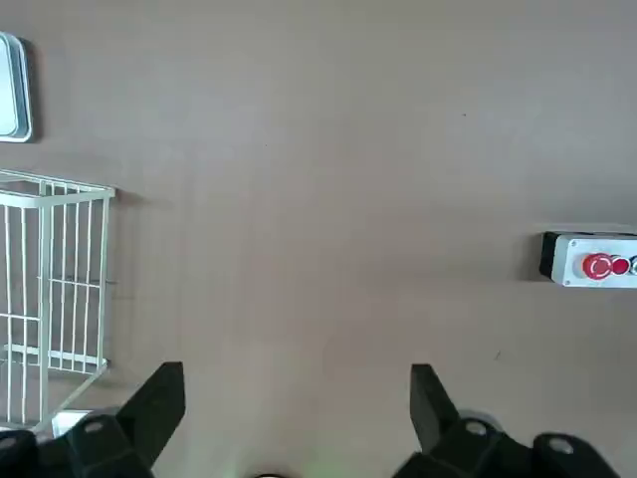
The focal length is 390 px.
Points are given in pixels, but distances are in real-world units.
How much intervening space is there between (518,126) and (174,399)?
0.61 meters

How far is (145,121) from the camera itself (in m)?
0.58

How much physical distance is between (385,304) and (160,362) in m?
0.40

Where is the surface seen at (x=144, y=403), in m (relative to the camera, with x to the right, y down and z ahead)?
(-0.050, 0.046, 0.110)

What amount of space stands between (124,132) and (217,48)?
189mm

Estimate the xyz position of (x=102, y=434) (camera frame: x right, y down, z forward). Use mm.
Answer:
(-53, 46, 93)

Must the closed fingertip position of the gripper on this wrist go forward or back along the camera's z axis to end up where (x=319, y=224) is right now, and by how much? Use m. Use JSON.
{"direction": "forward", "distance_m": 0.452}

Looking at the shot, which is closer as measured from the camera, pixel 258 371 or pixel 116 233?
pixel 116 233

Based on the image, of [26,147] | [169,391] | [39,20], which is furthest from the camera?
[26,147]

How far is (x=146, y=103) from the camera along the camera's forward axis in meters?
0.57

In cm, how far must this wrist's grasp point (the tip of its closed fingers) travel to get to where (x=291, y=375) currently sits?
53.6

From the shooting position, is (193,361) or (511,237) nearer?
(511,237)

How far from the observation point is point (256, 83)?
0.57 meters

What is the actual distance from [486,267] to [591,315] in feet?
0.66

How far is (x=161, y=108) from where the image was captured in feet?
1.89

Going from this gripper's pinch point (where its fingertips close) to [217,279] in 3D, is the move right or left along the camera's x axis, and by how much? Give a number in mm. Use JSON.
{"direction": "left", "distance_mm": 159}

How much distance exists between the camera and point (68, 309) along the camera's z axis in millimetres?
636

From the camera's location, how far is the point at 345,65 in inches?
22.05

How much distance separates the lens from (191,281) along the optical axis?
0.63 m

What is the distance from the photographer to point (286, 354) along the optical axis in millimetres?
653

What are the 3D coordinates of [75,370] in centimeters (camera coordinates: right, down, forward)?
(-41.6, 21.5, 64.9)

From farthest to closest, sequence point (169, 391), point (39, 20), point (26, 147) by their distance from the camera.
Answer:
point (26, 147) > point (39, 20) > point (169, 391)

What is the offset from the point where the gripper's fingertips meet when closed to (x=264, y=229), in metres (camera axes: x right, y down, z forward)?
(-0.080, -0.074, 0.455)

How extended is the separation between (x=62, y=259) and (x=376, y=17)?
0.61 m

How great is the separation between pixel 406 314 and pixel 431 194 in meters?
0.20

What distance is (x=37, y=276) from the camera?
632 mm

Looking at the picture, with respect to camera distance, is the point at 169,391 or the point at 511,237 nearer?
the point at 169,391
